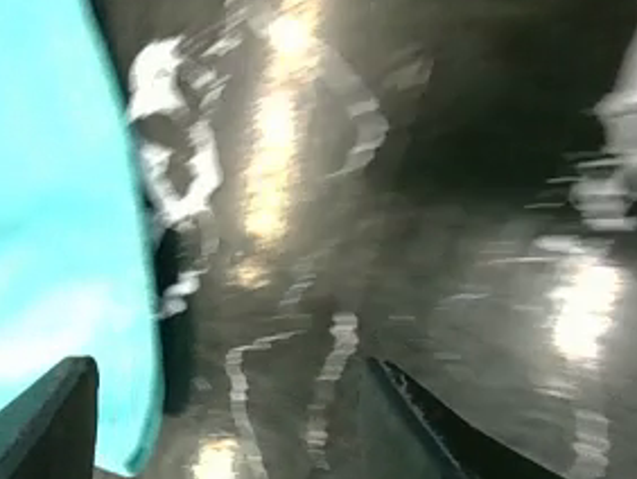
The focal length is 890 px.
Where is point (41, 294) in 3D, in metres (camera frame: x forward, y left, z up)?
(0.222, 0.071, -0.014)

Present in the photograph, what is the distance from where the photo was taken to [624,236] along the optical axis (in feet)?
0.584

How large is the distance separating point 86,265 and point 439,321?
0.086m

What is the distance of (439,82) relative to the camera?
0.588ft

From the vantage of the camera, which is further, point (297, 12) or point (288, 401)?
point (288, 401)

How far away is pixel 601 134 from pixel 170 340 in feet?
0.378

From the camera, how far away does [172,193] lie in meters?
0.209

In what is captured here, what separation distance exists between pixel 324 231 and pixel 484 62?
2.00 inches

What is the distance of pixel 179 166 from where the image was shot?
0.206m

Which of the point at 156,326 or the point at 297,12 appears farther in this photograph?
the point at 156,326

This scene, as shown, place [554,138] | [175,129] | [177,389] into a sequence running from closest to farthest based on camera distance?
[554,138] < [175,129] < [177,389]

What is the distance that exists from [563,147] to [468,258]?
0.030 meters

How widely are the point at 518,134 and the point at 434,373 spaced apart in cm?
5.8

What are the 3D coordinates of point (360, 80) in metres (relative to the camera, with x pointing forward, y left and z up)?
(0.185, -0.008, 0.033)

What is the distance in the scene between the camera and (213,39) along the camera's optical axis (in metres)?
0.192

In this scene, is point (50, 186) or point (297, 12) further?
point (50, 186)

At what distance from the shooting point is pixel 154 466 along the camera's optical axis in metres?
0.244

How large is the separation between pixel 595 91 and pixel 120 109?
0.103m

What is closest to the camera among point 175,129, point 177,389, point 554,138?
point 554,138

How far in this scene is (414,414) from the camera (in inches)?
4.61

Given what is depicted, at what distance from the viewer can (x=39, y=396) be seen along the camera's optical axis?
0.122 m

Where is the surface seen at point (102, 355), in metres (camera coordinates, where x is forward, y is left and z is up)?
(0.221, 0.055, -0.030)

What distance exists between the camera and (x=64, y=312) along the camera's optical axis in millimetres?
221
